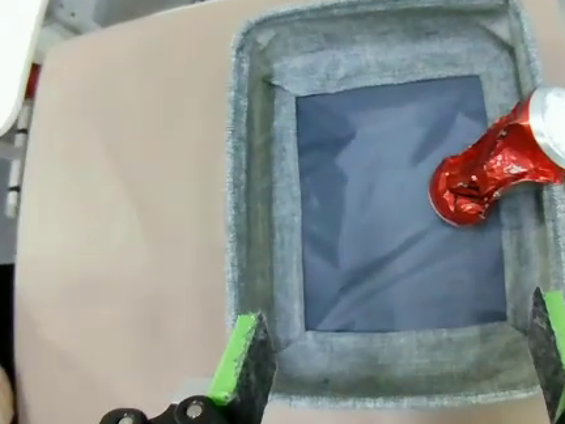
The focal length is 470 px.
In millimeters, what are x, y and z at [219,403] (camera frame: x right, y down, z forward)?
(-15, 45, 104)

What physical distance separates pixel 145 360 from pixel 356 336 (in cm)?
20.0

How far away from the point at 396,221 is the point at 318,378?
13.7 centimetres

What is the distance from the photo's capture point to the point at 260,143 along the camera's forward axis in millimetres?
404

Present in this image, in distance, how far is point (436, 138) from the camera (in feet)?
1.20

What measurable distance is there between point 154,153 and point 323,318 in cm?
22.9

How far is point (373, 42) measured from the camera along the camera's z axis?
37.8cm

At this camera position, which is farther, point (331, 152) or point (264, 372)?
point (331, 152)

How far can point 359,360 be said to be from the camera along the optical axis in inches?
13.77

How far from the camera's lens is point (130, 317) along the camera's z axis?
43.2 cm

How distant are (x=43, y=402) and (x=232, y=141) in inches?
14.37

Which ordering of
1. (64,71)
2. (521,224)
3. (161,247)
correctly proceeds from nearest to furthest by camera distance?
(521,224) → (161,247) → (64,71)

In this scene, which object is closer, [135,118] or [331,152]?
[331,152]

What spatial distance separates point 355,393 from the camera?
0.32 meters

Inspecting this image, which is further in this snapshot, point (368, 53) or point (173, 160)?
point (173, 160)

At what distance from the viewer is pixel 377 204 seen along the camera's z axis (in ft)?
1.23

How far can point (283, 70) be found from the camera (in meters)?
0.40

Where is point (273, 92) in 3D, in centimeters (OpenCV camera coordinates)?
(-0.8, -10.5, 40.8)

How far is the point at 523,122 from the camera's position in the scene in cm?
24.0

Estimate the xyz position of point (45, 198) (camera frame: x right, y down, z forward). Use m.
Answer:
(-0.271, -0.013, 0.495)

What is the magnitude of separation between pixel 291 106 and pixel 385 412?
0.27 meters

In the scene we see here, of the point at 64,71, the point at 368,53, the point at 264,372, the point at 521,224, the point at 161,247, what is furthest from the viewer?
the point at 64,71

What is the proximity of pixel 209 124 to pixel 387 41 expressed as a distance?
18.1 cm
